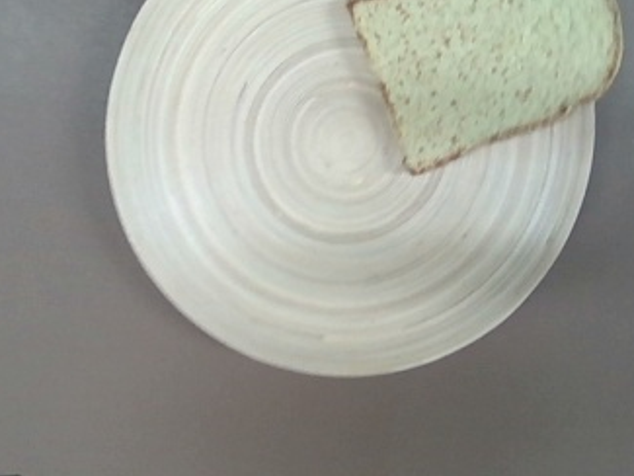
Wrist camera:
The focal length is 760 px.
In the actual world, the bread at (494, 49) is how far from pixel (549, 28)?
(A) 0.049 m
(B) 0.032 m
B

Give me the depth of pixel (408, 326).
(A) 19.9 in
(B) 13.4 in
A

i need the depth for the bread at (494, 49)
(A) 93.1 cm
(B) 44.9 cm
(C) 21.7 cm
B

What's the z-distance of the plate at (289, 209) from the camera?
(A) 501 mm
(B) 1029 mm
A

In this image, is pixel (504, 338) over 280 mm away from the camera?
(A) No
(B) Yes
B

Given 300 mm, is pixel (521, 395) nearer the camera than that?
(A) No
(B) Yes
A

